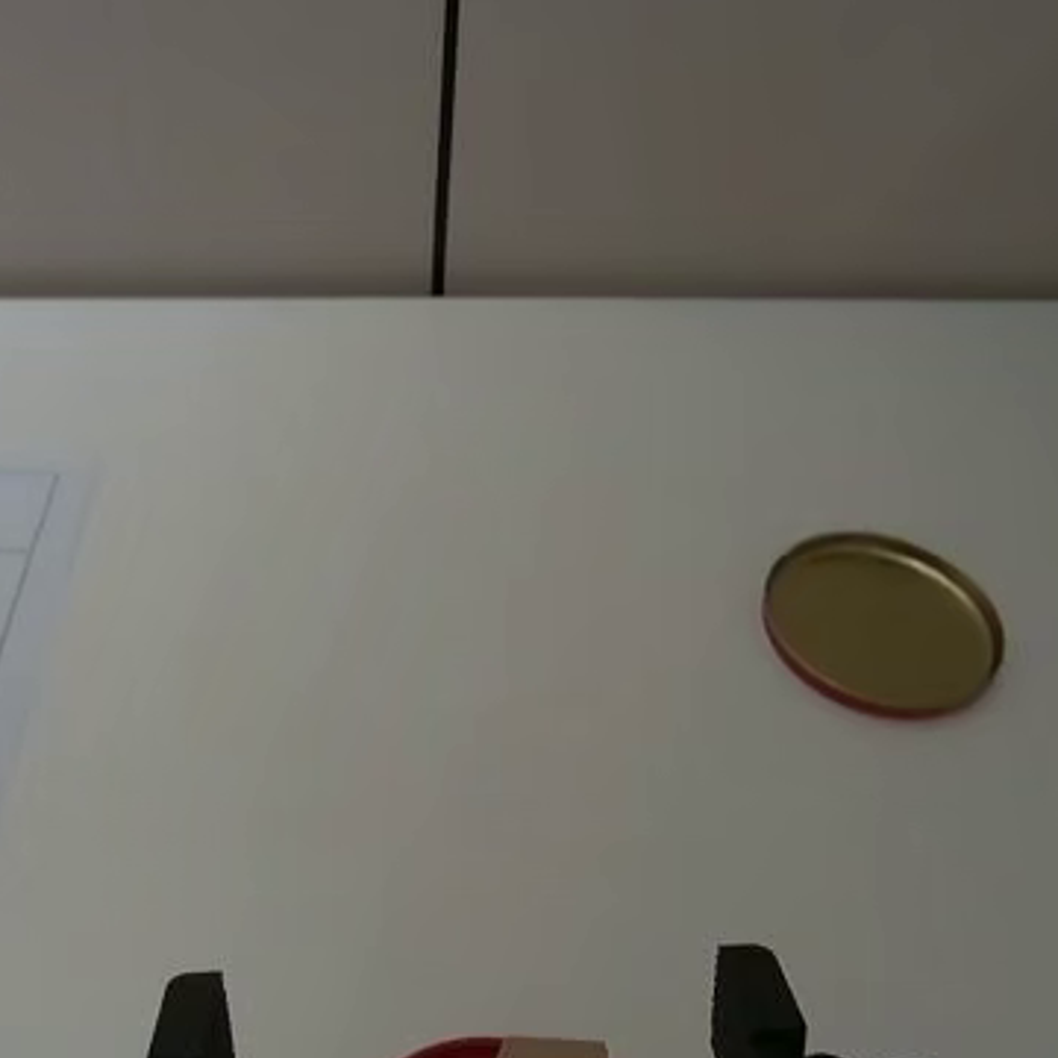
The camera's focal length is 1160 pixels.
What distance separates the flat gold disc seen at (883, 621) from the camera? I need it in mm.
Depth: 331 millimetres.
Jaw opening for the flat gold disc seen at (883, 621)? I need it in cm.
About 6.8 centimetres, judging by the image.
